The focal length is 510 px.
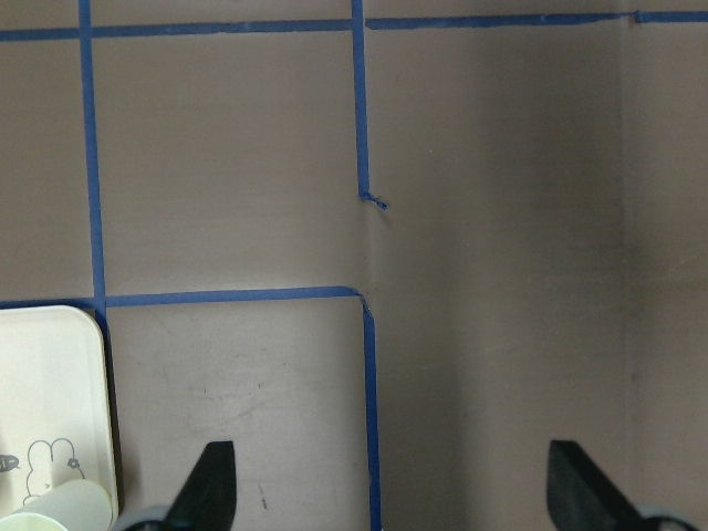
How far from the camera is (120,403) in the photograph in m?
0.466

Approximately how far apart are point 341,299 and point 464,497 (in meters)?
0.219

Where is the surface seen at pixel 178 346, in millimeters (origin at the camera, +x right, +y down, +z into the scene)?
(-162, 72, 466)

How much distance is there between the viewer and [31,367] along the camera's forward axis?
1.510 feet

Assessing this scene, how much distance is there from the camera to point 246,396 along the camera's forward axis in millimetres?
470

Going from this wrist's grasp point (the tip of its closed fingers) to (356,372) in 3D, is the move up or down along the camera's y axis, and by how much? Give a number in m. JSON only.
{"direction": "down", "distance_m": 0.039}

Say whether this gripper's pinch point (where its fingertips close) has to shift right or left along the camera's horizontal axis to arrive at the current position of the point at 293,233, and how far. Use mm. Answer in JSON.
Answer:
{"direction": "left", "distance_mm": 70}

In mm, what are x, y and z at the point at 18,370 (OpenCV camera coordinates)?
(-305, 92, 460)

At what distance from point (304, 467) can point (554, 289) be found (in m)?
0.284

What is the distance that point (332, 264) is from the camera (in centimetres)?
46.7

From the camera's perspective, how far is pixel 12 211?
45.6 centimetres

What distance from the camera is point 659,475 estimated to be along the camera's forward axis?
485mm

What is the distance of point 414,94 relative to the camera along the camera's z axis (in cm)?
46.3

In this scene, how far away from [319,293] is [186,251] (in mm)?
125

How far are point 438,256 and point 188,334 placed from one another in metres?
0.238

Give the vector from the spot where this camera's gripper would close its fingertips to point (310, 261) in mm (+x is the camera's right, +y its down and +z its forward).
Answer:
(-55, -63, 306)

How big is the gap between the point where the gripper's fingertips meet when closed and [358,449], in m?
0.334

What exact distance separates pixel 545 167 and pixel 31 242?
0.469 meters

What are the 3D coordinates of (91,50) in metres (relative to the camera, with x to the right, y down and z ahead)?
(-0.234, -0.192, 0.452)

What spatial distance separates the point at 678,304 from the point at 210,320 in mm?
434

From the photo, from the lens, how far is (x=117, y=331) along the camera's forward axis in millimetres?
464

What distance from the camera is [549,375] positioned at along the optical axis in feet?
1.568
